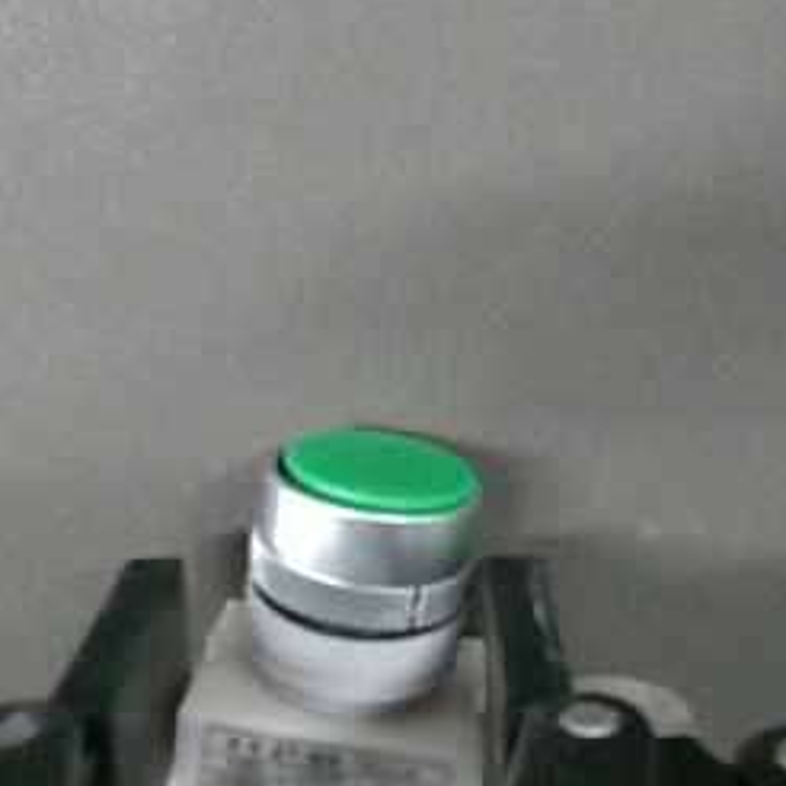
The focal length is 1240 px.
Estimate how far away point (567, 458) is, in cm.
16.6
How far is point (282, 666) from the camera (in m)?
0.146
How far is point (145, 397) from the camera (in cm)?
16.8
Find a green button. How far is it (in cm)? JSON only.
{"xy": [365, 471], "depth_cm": 15.2}
